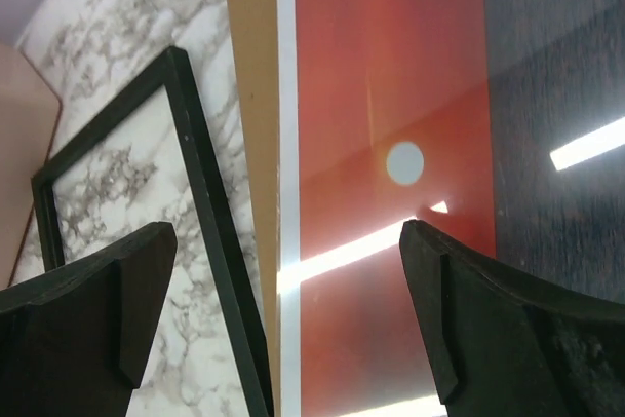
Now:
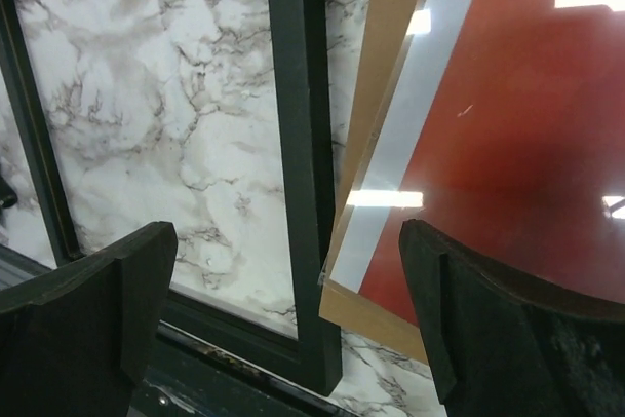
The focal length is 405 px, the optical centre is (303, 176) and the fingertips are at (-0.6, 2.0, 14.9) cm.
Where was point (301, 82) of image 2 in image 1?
[234, 303]
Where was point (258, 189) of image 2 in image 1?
[231, 389]
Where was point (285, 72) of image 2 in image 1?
[225, 300]
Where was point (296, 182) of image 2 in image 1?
[247, 374]
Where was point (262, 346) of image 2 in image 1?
out of view
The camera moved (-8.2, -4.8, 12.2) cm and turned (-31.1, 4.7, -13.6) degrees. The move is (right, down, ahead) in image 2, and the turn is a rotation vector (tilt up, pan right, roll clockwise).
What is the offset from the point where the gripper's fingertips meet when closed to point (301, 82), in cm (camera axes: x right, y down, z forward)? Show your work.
Same point in image 1: (234, 303)
Lens distortion: small
Corrected for the turn = (234, 303) rotated by (31.1, -4.7, 13.6) degrees = (198, 55)
Disparity in x = 198 - 301 = -103 px
Pixels from centre = 198 - 303 = -105 px
Depth = (focal length · move right - pixels from centre · move ahead) / disparity = (405 · (-8.2) - (-105) · 12.2) / (-103) = (-3321 - (-1281)) / (-103) = -2040 / (-103) = 19.8 cm
Right of the camera = (x - centre x) · depth / focal length = (301 - 303) · 19.8 / 405 = -0.1 cm
Down from the camera = (y - centre y) · depth / focal length = (82 - 176) · 19.8 / 405 = -4.6 cm
Offset = (right, down, depth) - fingertips = (-0.1, -4.6, 19.8) - (-0.6, 2.0, 14.9) = (0.5, -6.6, 4.9) cm
Would closing now pinch that exact spot? no
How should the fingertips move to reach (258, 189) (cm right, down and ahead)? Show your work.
Same point in image 1: (231, 389)
Lens distortion: small
Corrected for the turn = (231, 389) rotated by (31.1, -4.7, 13.6) degrees = (186, 132)
Disparity in x = 186 - 258 = -72 px
Pixels from centre = 186 - 303 = -117 px
Depth = (focal length · move right - pixels from centre · move ahead) / disparity = (405 · (-8.2) - (-117) · 12.2) / (-72) = (-3321 - (-1427.4)) / (-72) = -1893.6 / (-72) = 26.3 cm
Right of the camera = (x - centre x) · depth / focal length = (258 - 303) · 26.3 / 405 = -2.9 cm
Down from the camera = (y - centre y) · depth / focal length = (189 - 176) · 26.3 / 405 = 0.8 cm
Offset = (right, down, depth) - fingertips = (-2.9, 0.8, 26.3) - (-0.6, 2.0, 14.9) = (-2.3, -1.2, 11.4) cm
Would closing now pinch that exact spot? no
